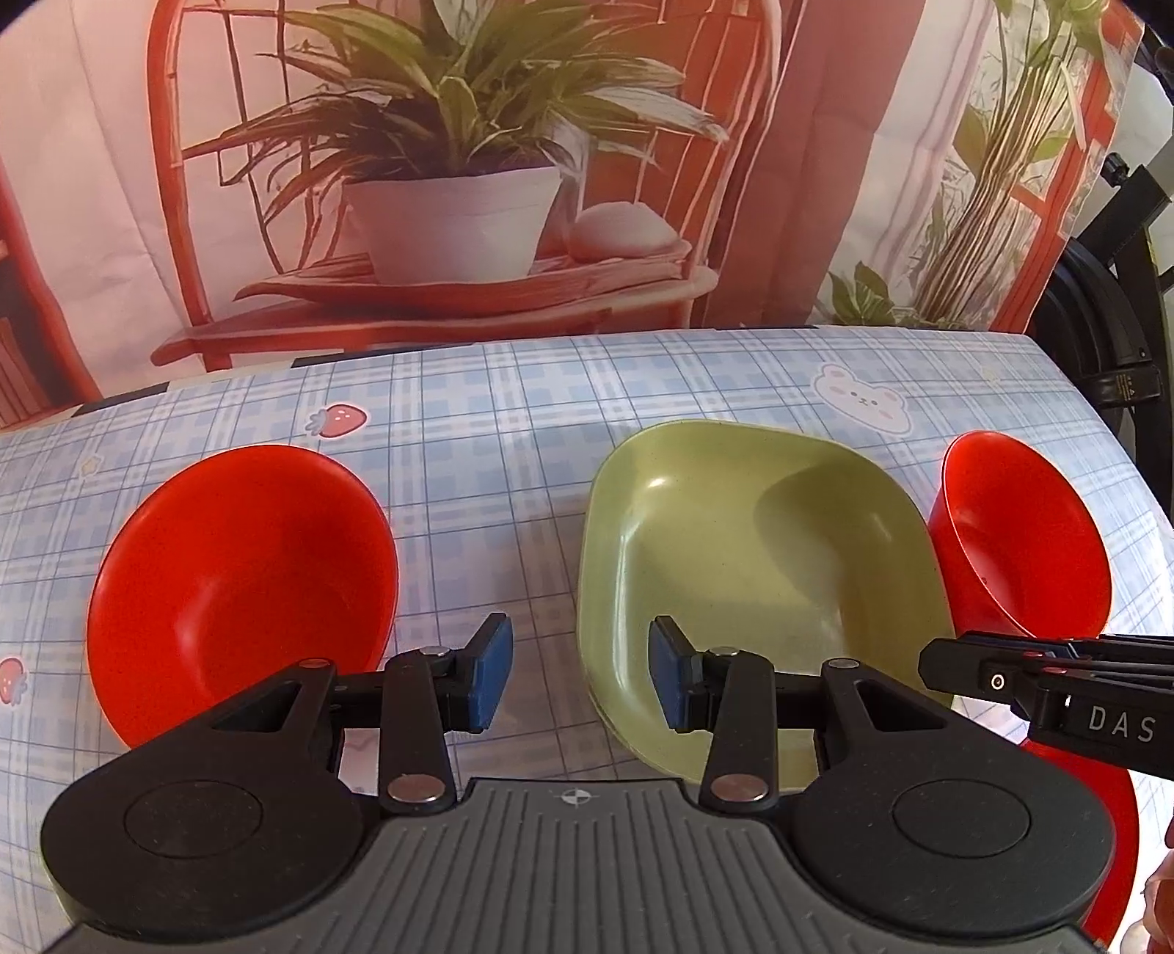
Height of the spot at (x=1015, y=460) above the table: 4.3 cm
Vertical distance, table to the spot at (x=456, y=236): 2.2 cm
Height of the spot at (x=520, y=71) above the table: 13.8 cm
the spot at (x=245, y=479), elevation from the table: 4.6 cm
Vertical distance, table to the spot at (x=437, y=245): 1.7 cm
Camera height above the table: 18.7 cm
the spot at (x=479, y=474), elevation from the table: 0.0 cm
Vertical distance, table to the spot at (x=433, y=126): 10.4 cm
